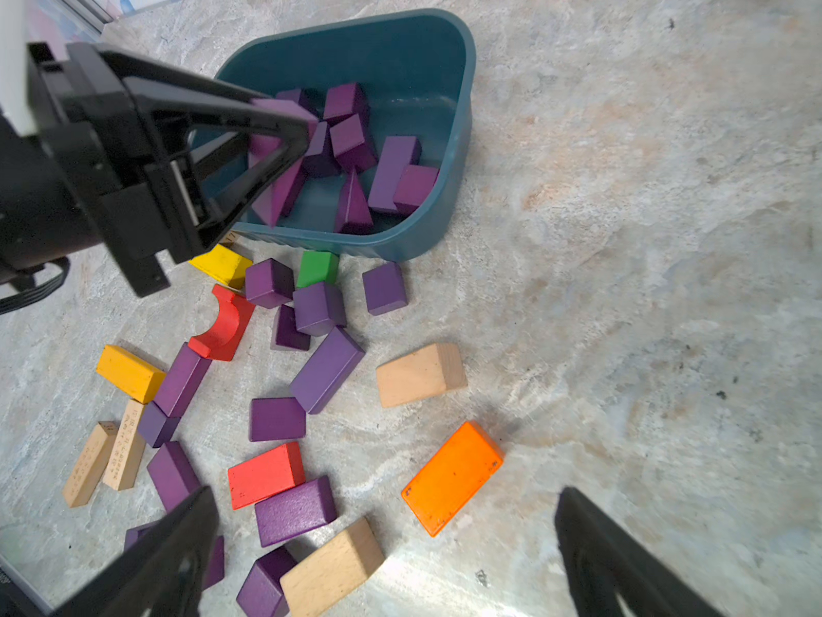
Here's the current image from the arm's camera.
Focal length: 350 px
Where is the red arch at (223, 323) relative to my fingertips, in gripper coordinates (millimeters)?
left: 162 mm; down: 70 mm; forward: 223 mm
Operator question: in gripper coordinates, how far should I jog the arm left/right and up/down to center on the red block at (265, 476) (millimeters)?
left: 103 mm; down: 146 mm
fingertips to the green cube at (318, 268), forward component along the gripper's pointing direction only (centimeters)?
21.6 cm
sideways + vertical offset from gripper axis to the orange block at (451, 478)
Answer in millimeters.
right: 34 mm; down: 96 mm
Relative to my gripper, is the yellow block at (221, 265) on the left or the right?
left
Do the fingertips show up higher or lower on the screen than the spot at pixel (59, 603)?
higher
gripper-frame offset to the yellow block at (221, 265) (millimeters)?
left: 170 mm; down: 28 mm; forward: 255 mm
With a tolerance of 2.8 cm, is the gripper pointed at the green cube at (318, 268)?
no
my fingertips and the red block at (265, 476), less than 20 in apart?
yes
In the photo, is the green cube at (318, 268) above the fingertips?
yes
